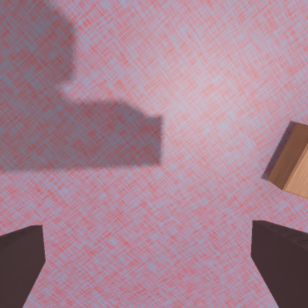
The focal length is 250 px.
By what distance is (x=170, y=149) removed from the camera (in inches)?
8.36

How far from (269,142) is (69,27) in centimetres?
18.4

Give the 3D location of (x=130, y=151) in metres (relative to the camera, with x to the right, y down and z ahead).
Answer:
(-0.019, -0.002, 0.210)

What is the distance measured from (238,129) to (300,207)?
0.102m

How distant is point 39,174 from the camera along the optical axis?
209mm

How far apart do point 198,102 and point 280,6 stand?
0.296 feet

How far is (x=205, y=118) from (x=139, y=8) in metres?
0.096

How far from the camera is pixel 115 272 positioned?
0.797 feet

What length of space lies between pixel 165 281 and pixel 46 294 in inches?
4.64

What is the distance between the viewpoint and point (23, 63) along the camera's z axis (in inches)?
7.21

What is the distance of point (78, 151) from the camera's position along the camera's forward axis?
0.206 meters

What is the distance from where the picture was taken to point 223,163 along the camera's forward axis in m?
0.220

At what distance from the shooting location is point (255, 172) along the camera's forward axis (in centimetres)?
22.5

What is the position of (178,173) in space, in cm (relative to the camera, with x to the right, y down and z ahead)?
(2.1, 1.7, 21.9)

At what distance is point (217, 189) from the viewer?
227 millimetres

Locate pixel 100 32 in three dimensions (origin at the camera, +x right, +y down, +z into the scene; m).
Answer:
(-0.039, -0.089, 0.182)

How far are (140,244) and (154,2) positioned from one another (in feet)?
0.664

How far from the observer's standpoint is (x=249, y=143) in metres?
0.217
